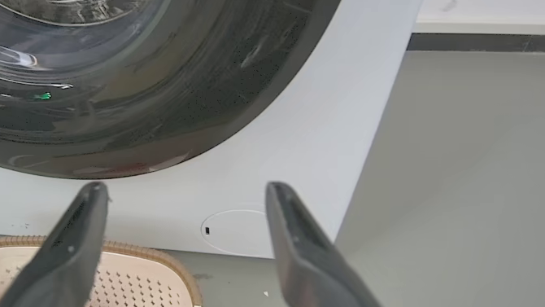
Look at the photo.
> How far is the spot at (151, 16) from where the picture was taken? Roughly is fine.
31 cm or so.
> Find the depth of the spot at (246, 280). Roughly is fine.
57 cm.
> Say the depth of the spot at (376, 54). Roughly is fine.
The depth is 34 cm.
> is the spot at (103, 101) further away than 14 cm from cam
Yep.
